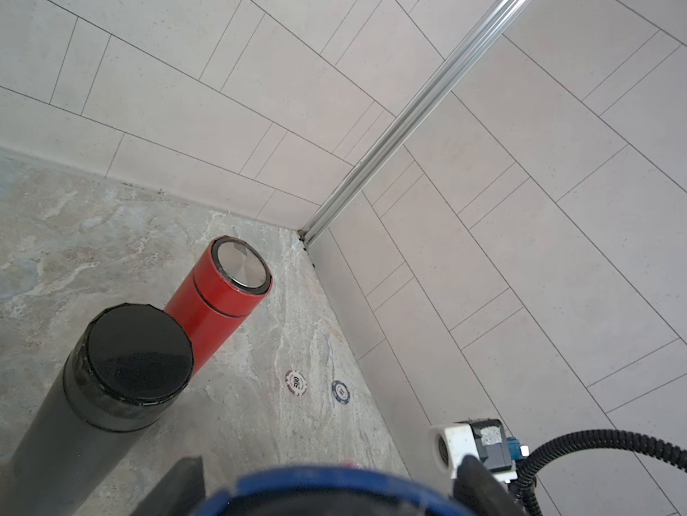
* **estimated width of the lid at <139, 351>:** 2.1 inches
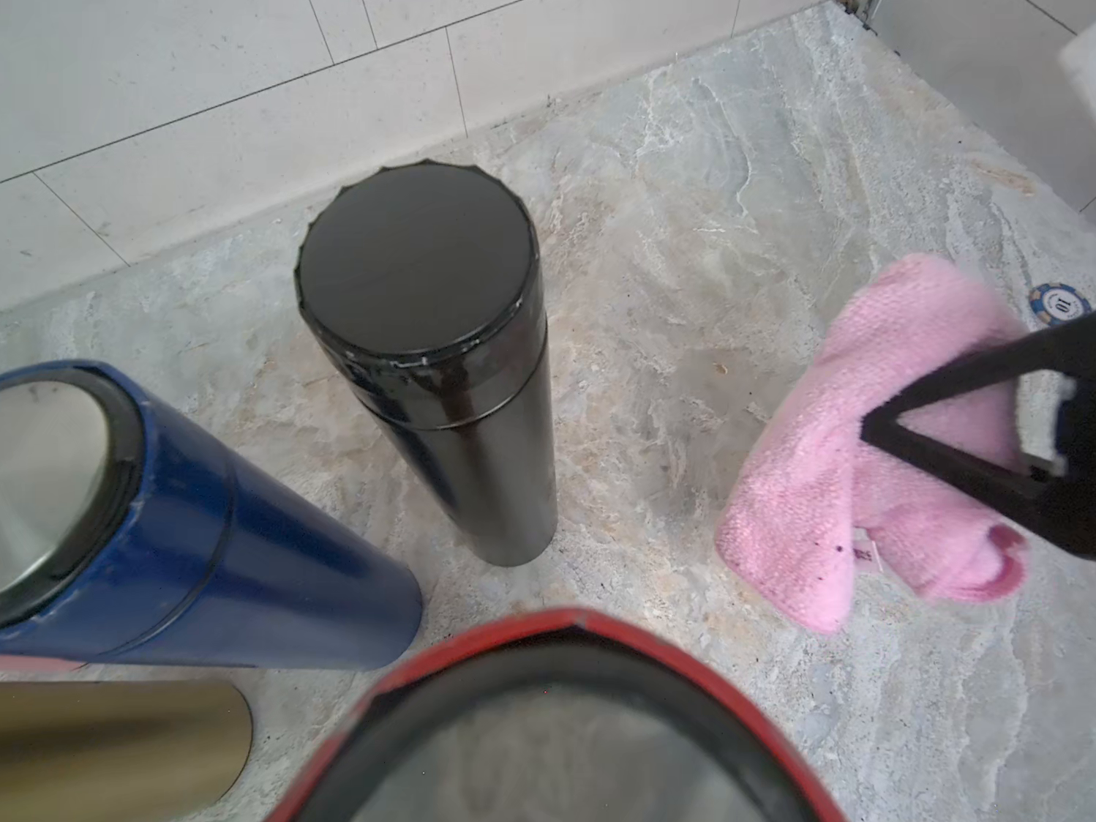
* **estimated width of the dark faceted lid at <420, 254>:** 2.4 inches
